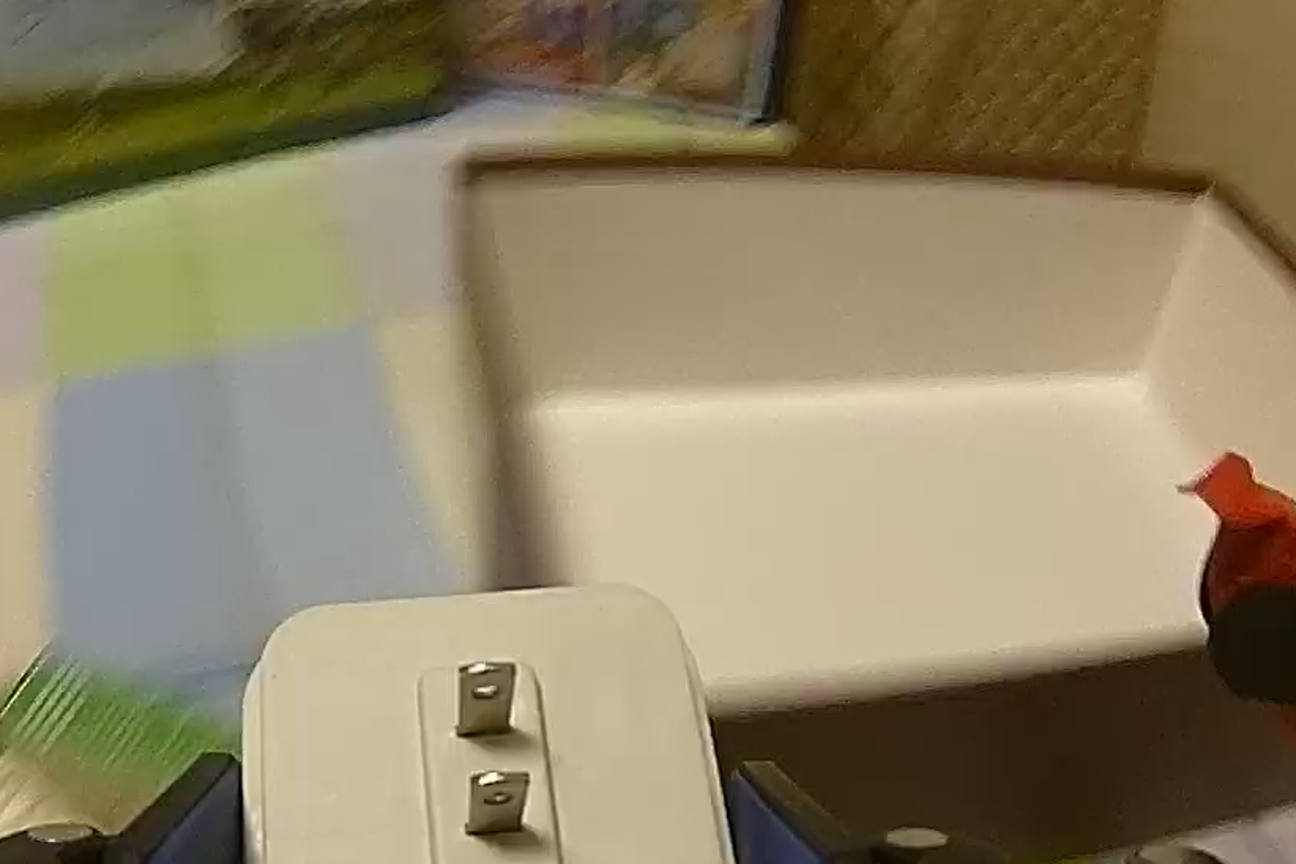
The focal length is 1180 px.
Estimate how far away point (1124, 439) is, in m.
0.486
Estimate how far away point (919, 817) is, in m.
0.284
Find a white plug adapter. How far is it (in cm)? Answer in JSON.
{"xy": [483, 800], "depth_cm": 13.0}
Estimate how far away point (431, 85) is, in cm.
64.7
